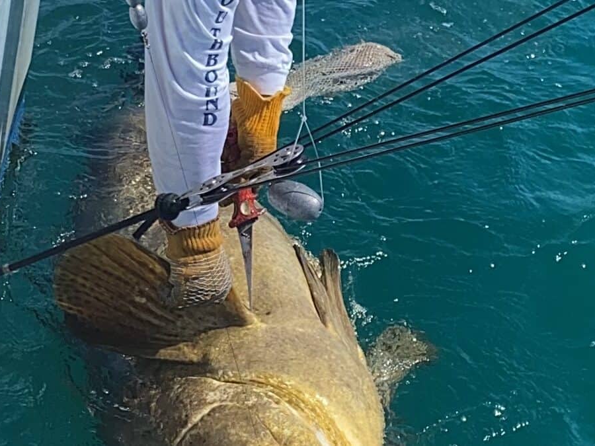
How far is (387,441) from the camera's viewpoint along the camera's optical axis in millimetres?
4286

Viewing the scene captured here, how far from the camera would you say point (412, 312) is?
514 centimetres

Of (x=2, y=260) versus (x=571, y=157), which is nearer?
(x=2, y=260)

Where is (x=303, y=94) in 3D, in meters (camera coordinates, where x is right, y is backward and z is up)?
(0.05, -5.97, 0.92)

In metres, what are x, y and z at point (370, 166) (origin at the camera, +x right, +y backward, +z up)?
(0.53, -6.01, 0.41)

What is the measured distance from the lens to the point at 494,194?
6023 millimetres

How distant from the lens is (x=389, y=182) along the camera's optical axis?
5963mm

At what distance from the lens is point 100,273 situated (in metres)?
3.66

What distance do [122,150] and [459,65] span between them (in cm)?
312

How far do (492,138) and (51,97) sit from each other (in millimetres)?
3357

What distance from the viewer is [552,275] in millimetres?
5512

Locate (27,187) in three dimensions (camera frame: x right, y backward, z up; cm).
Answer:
(-176, -540, 23)

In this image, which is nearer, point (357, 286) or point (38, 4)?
point (357, 286)

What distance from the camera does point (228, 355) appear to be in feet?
12.4

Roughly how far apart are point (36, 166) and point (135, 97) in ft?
2.87

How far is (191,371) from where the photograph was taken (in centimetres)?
380

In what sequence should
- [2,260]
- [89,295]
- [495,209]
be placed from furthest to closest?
[495,209] > [2,260] > [89,295]

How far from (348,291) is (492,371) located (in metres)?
0.99

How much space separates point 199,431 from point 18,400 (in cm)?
139

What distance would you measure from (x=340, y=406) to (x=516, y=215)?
2.76 metres

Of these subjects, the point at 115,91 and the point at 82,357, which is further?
the point at 115,91

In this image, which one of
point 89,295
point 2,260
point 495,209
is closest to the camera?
point 89,295

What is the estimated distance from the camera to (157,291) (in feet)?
12.1
